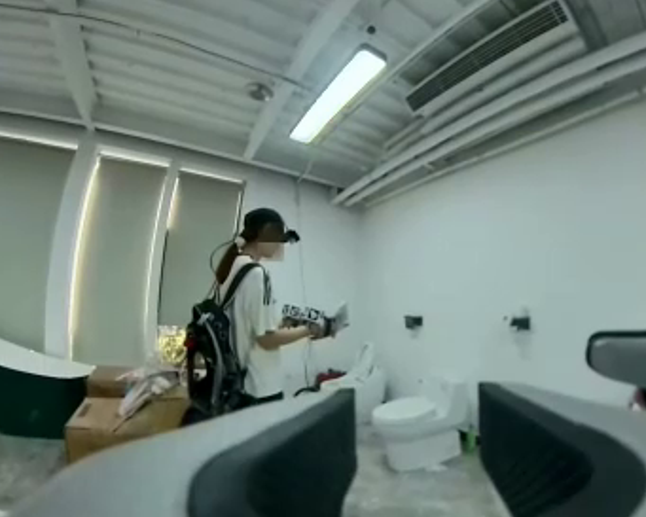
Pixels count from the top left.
Who is nearer to the camera, the spot at pixel <557, 72> or the spot at pixel <516, 487>?

The spot at pixel <516, 487>

I'd like the distance from the camera to the spot at pixel <438, 55>. Measure in centimetres.

164 centimeters

Which of the two, the spot at pixel <377, 197> or the spot at pixel <510, 351>, is further from the camera?

The spot at pixel <377, 197>

how far away is the spot at pixel <355, 230> from the camera in this shot
Measure in centimetres.

377 centimeters

Estimate the true distance between the spot at pixel <377, 197> and the spot at pixel <355, 230>. Measure in centimetres.

54 centimeters

Checking: how far is the spot at pixel <516, 487> from the spot at pixel <438, 55> (centimetres)?

230 centimeters

Give the depth of the spot at pixel <489, 500> relative to the camera. Measure in centimetres.

119 centimeters

